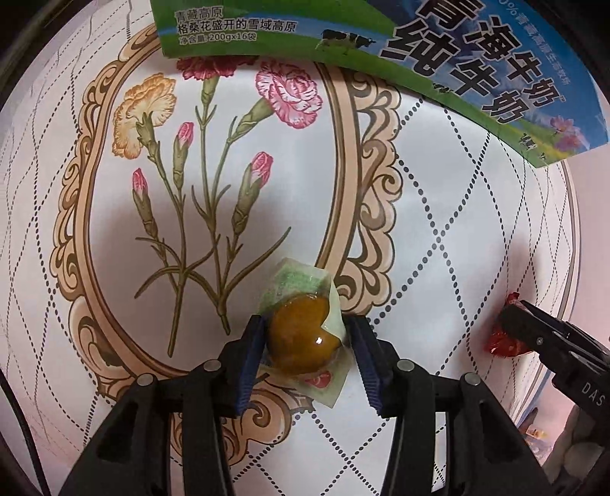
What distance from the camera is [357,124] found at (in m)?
0.106

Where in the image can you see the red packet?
[503, 340]

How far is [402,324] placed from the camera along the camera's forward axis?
10.9cm

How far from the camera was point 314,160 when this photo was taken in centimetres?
10.4

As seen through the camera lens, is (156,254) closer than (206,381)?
No

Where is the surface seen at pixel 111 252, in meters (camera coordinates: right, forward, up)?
(-0.097, 0.088, 0.003)

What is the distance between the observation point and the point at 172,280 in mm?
96

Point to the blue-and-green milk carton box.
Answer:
[419, 42]

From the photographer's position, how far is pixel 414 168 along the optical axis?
4.27 inches

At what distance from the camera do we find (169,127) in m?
0.089

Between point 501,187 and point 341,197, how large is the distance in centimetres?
12.0

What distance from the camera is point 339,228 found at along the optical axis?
4.22 inches

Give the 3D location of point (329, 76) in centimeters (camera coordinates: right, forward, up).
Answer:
(1.3, 9.9, 10.0)

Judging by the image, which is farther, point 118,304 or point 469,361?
point 469,361

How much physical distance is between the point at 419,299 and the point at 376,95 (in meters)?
0.115

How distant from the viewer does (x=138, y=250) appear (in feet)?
0.300

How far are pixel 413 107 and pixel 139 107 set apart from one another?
0.514ft

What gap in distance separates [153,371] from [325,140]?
0.147 metres

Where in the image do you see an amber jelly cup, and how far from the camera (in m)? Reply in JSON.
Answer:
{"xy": [301, 336], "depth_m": 0.087}
